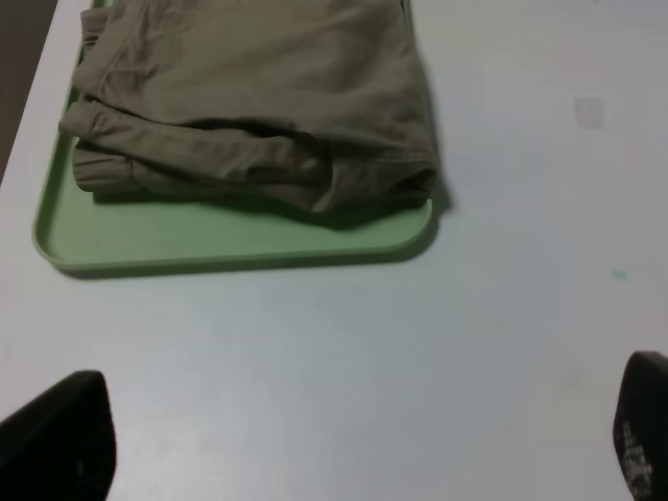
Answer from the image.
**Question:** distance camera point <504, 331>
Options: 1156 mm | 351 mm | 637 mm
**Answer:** 351 mm

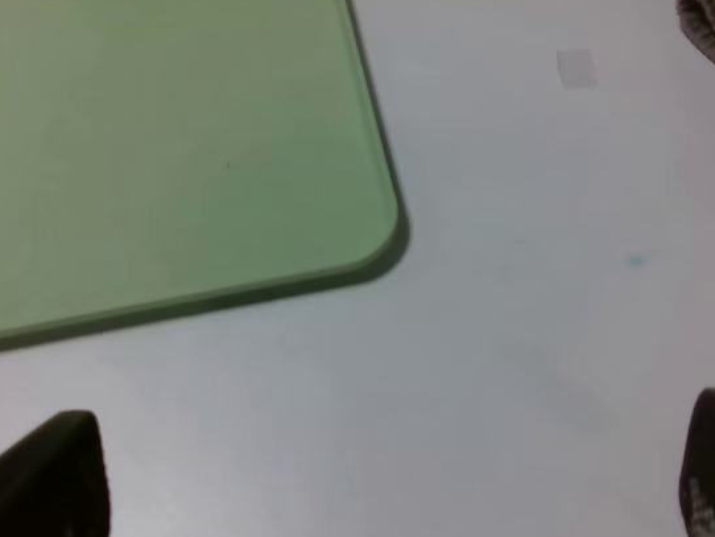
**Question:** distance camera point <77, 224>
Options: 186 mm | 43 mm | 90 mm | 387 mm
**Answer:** 387 mm

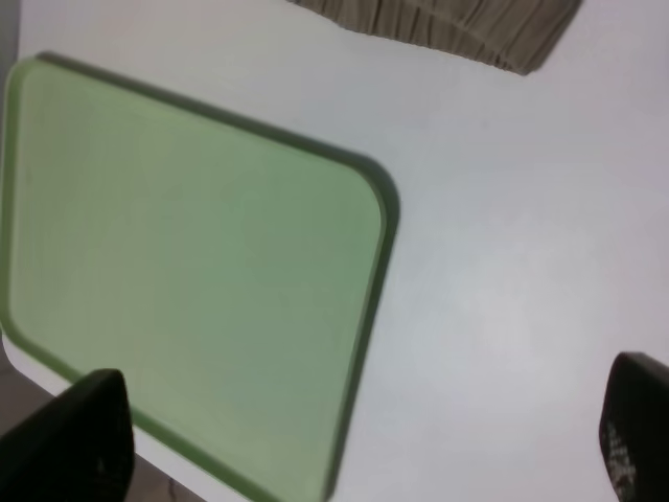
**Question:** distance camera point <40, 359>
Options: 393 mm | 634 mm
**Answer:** 634 mm

